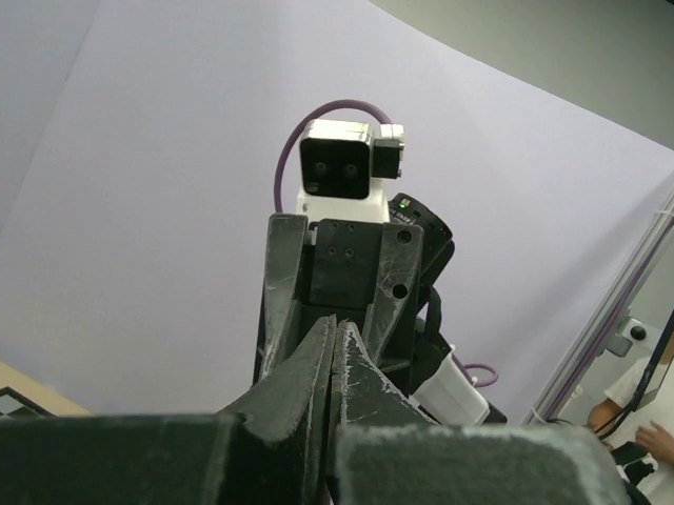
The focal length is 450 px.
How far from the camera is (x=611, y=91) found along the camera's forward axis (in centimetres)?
202.5

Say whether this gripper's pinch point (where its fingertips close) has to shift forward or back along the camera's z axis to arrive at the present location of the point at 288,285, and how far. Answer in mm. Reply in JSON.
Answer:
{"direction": "forward", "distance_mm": 84}

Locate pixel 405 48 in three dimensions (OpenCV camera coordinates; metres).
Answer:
(0.121, -0.355, 0.783)

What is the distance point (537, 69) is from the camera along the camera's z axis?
203.6 cm

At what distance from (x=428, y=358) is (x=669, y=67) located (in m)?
2.38

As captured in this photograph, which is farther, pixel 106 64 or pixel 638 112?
pixel 638 112

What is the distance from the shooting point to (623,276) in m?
0.73

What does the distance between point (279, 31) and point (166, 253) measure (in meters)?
0.45

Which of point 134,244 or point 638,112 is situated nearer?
point 134,244

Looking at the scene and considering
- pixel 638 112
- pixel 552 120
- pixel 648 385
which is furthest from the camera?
pixel 638 112

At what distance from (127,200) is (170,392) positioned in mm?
374

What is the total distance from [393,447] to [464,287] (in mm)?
793

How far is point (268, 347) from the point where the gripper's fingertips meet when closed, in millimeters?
68

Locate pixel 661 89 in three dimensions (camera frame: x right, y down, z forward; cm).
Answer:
(151.2, -75.7, 201.2)

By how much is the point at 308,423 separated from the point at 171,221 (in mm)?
845

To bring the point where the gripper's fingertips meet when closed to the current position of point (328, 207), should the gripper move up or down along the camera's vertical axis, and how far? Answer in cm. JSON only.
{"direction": "up", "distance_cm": 5.3}

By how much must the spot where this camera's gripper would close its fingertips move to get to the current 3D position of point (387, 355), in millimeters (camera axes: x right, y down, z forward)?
(26, 26, 80)

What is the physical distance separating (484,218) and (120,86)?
2.296 ft

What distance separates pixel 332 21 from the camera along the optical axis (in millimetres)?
794

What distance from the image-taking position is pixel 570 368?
0.75m

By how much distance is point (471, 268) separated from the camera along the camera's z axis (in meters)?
0.79

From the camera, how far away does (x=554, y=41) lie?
201.9 centimetres

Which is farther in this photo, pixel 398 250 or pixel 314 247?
pixel 314 247

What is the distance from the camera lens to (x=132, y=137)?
2.789 ft

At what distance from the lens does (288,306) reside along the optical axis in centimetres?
22.3

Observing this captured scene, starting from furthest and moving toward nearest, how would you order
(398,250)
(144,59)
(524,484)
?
(144,59), (398,250), (524,484)

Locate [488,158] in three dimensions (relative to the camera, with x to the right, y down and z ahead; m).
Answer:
(0.262, -0.163, 0.771)
